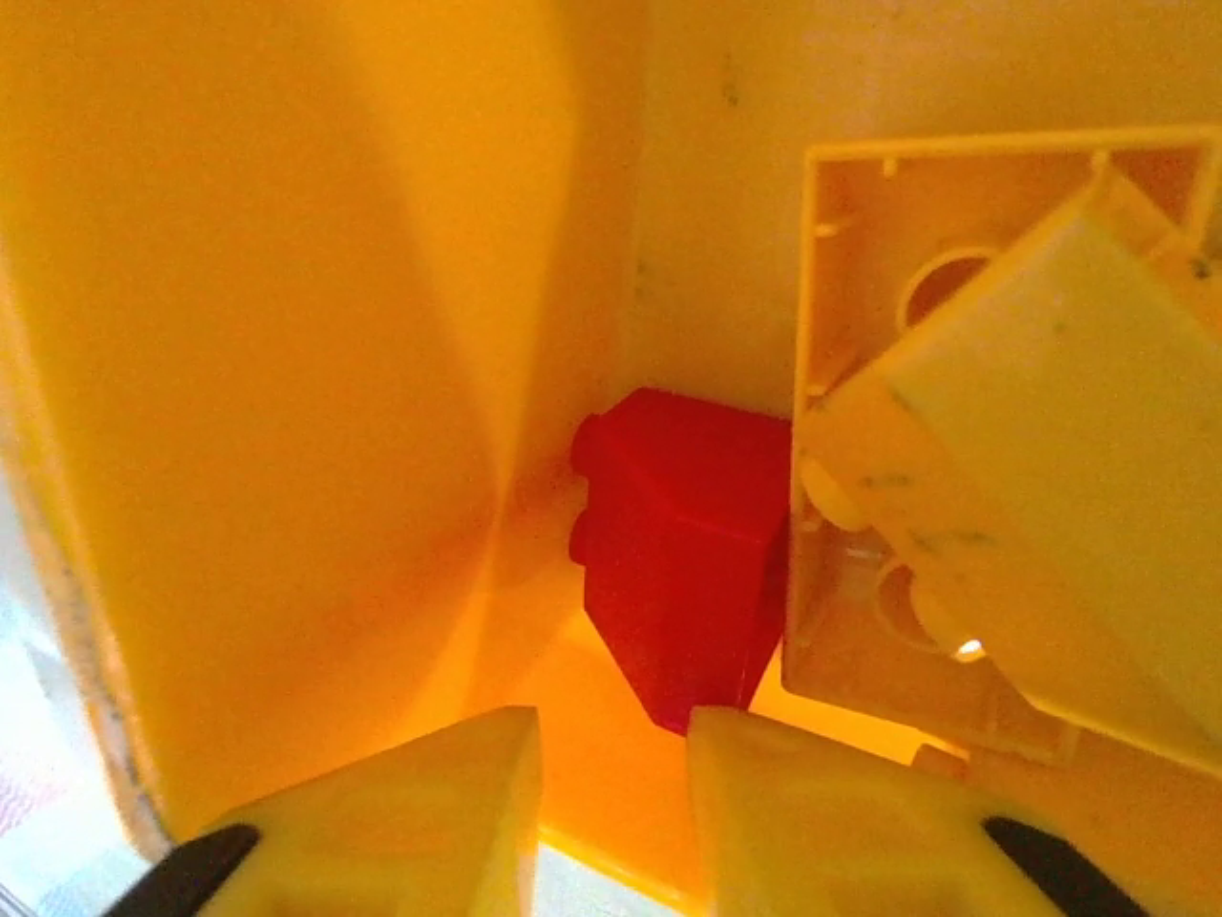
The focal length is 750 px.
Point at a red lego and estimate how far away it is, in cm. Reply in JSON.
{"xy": [680, 535], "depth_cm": 8.3}
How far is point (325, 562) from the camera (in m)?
0.075
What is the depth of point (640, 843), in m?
0.101
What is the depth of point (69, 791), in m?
0.347
